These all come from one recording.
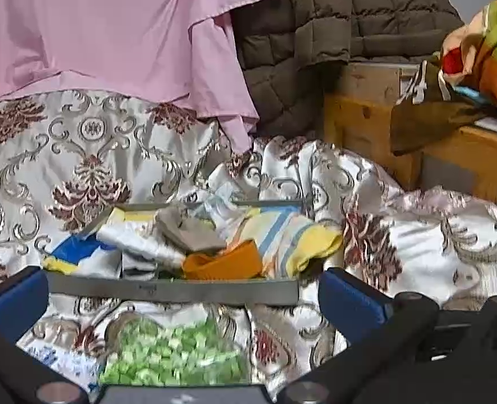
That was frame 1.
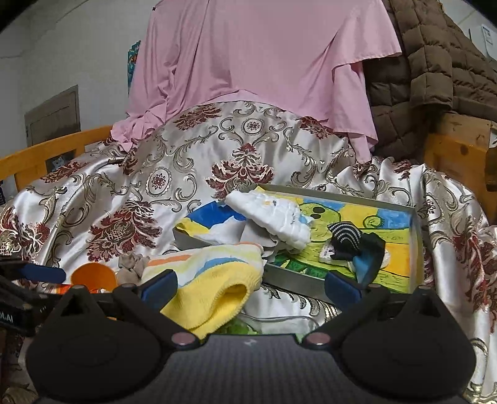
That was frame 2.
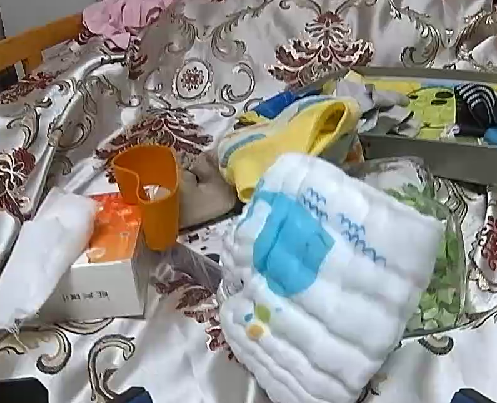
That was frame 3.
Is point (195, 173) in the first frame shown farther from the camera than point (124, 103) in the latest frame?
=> yes
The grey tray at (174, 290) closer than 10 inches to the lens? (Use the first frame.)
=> no
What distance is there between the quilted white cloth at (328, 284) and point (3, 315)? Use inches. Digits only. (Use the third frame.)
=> 8.0
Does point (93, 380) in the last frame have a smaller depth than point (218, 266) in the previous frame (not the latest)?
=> no
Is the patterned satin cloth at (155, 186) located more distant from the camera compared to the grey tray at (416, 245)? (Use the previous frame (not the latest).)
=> yes
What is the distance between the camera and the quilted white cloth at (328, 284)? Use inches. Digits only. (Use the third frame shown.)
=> 7.6
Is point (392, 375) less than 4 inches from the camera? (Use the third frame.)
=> no
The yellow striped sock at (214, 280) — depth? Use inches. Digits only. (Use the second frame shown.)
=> 6.1
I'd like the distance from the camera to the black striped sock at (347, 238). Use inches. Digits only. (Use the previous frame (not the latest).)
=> 10.5
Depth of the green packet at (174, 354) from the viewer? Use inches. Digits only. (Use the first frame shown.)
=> 14.6
